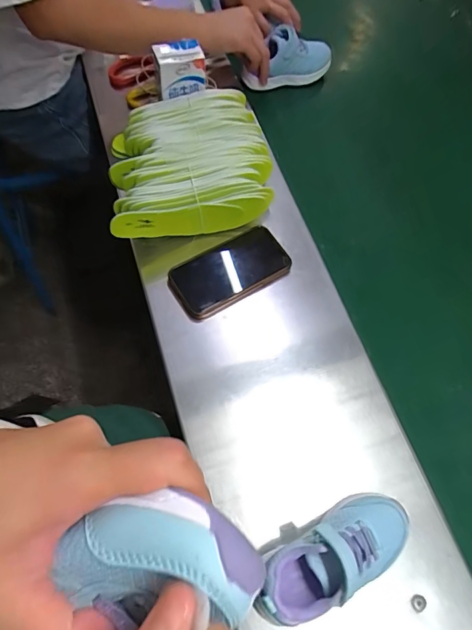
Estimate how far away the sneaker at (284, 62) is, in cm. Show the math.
Edges: (241, 64), (331, 64)
Physical size across the view ≈ 15.4 cm
Size in the image = 331 - 241 = 90 px
Focal length ≈ 420 px
Distance from the camera = focal length × physical size / size in the image = 420 × 15.4 / 90 = 71.9 cm
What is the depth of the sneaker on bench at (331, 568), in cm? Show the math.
Edges: (259, 614), (403, 506)
Physical size across the view ≈ 16.7 cm
Size in the image = √((403 - 259)² + (614 - 506)²) = 180 px
Distance from the camera = focal length × physical size / size in the image = 420 × 16.7 / 180 = 39.0 cm
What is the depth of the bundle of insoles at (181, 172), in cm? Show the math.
Edges: (109, 168), (273, 167)
Physical size across the view ≈ 21.7 cm
Size in the image = √((273 - 109)² + (168 - 167)²) = 164 px
Distance from the camera = focal length × physical size / size in the image = 420 × 21.7 / 164 = 55.6 cm
